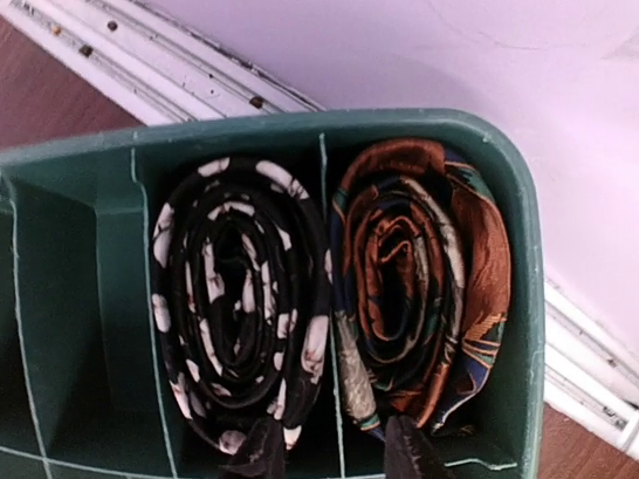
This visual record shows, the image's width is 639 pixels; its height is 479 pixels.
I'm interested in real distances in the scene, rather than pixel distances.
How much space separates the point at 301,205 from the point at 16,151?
0.324 ft

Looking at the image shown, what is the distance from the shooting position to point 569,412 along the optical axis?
191 millimetres

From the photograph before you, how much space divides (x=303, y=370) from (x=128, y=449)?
8.8 centimetres

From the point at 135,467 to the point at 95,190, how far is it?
110 millimetres

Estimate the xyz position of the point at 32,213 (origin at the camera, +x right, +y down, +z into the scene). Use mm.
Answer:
(-112, -9, 127)

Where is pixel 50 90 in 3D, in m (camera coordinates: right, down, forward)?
(-0.164, -0.088, 0.192)

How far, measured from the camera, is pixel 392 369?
13.5cm

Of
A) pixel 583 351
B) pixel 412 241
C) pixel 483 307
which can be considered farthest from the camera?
pixel 583 351

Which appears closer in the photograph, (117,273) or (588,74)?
(588,74)

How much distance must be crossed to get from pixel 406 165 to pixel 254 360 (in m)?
0.082

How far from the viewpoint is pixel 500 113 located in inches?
5.04

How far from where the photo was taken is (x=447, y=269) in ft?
0.430

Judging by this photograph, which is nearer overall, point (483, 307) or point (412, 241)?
point (483, 307)

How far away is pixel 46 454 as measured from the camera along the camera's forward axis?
117 millimetres

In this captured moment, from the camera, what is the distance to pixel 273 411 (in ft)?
0.403

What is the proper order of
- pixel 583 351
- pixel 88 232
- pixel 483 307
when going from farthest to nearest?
pixel 583 351, pixel 88 232, pixel 483 307

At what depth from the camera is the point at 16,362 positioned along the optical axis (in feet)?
0.499

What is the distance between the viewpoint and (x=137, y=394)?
17.9cm

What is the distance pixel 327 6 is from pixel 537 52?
8.2 centimetres

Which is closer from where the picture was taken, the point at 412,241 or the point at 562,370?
the point at 412,241

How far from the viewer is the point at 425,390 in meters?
0.128

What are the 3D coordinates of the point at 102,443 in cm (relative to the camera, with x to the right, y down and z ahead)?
(-9.1, 8.6, 13.6)
